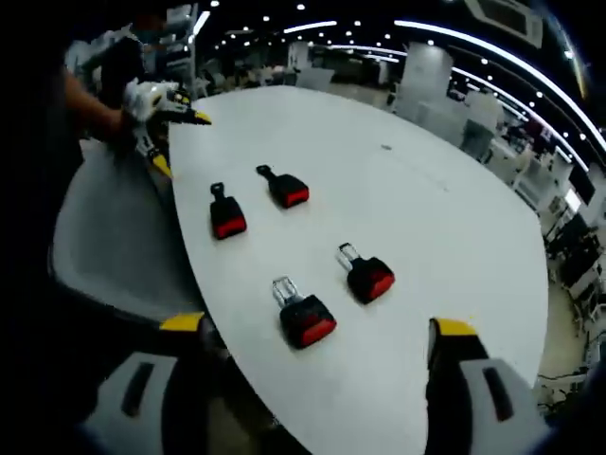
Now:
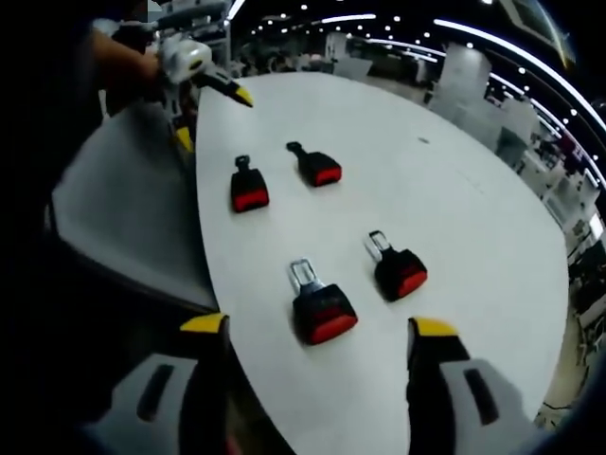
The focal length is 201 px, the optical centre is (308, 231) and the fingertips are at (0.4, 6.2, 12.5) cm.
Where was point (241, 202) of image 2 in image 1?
[222, 230]
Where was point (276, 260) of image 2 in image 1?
[259, 279]
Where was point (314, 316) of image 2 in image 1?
[299, 324]
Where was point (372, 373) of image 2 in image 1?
[356, 367]
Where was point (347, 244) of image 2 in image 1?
[321, 257]
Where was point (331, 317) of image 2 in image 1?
[313, 323]
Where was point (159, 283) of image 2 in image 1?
[152, 314]
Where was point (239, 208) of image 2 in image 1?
[220, 235]
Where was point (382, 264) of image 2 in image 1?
[352, 273]
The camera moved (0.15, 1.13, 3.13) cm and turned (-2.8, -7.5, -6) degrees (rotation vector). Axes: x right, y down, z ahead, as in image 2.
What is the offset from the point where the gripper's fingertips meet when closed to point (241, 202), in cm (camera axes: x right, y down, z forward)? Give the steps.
In image 1: (222, 230)
Lens distortion: too large to triangulate
Depth ≈ 25.5 cm
Right of the camera ≈ -8.8 cm
Down from the camera ≈ -3.9 cm
From the fingertips = (right, down, depth) − fingertips = (-8.8, -3.9, 25.5) − (0.4, 6.2, 12.5) = (-9.2, -10.1, 13.0) cm
Between the fingers? no
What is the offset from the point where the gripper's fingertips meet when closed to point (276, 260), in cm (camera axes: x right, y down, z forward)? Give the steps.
In image 1: (259, 279)
Lens distortion: small
With the camera's turn undone = (259, 279) rotated by (2.8, 7.5, 6) degrees = (282, 264)
Disparity in x = 282 − 276 = 6 px, too small to triangulate
Depth ≈ 22.2 cm
Right of the camera = (x − centre x) × depth / focal length = (276 − 308) × 22.2 / 201 = -3.5 cm
Down from the camera = (y − centre y) × depth / focal length = (260 − 231) × 22.2 / 201 = 3.2 cm
From the fingertips = (right, down, depth) − fingertips = (-3.5, 3.2, 22.2) − (0.4, 6.2, 12.5) = (-3.9, -3.0, 9.7) cm
Between the fingers? no
